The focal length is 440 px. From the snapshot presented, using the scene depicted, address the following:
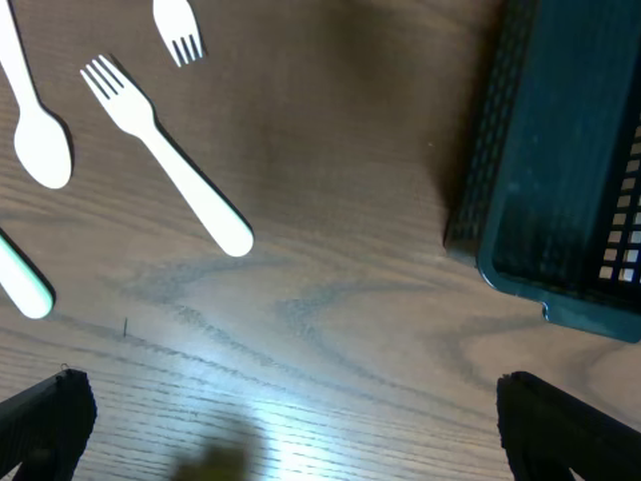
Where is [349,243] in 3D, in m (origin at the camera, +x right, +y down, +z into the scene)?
(0.019, 0.002, 0.304)

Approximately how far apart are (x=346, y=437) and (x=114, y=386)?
0.164m

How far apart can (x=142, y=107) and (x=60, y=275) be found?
0.416 feet

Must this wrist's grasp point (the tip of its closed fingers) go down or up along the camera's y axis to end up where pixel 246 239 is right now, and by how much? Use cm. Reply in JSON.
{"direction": "up", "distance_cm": 3.4}

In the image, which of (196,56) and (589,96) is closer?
(196,56)

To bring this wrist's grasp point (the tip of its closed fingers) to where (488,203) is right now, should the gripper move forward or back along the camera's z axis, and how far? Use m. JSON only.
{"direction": "forward", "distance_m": 0.136}

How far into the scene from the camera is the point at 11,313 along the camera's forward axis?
0.278 meters

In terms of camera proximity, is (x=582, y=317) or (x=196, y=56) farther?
(x=196, y=56)

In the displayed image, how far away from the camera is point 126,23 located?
0.942 feet

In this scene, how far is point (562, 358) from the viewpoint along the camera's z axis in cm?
32.1

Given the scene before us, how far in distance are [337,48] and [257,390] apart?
0.799ft

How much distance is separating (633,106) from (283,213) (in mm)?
255

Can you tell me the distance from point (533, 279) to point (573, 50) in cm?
16.5

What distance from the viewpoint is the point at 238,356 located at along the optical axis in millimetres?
295

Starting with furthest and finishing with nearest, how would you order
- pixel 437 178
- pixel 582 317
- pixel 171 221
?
pixel 437 178, pixel 171 221, pixel 582 317

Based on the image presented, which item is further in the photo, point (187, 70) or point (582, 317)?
point (187, 70)

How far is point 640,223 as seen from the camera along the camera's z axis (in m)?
0.285

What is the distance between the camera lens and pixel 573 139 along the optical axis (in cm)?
31.7

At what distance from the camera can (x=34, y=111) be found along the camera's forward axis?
10.91 inches

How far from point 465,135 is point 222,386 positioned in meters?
0.244

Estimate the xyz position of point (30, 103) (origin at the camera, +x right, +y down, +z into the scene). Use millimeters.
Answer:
(-196, -93, 277)

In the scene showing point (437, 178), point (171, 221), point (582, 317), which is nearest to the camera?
point (582, 317)

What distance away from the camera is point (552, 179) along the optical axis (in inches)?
12.41

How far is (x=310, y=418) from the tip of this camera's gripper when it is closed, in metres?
0.224

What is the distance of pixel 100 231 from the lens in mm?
284

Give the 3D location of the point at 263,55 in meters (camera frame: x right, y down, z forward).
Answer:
(-0.040, -0.128, 0.297)

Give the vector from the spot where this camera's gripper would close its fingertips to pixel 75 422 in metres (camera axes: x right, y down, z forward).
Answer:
(-0.047, 0.007, -0.002)
